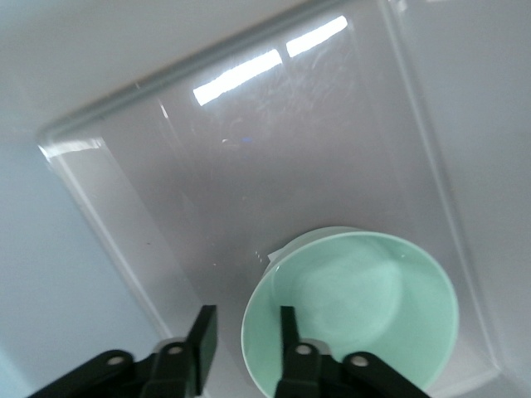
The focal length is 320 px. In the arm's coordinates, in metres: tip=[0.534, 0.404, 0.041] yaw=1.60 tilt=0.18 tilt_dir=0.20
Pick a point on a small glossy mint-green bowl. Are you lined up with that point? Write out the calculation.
Small glossy mint-green bowl: at (366, 290)
Spot straight below the gripper: (248, 305)
Offset right in the picture ≈ 0.076 m
Offset up in the picture ≈ -0.009 m (measured in the arm's xy plane; from this camera angle, the point appears above the landing spot)
Picture right, in the arm's axes = (cos(yaw), sin(yaw)) = (cos(1.60), sin(1.60)) = (-0.029, 1.000)
Picture up, in the arm's axes = (-sin(yaw), cos(yaw)) = (-1.000, -0.029)
Move = offset right × picture right + offset up × picture up = 0.076 × (-0.029, 1.000) + (-0.009) × (-1.000, -0.029) = (0.007, 0.076) m
Target = tip + move = (0.534, 0.404) + (0.007, 0.076) = (0.541, 0.480) m
Distance to move = √(0.007² + 0.076²) = 0.076 m
Lined up (within 0.02 m)? 0.076 ≥ 0.02, so no
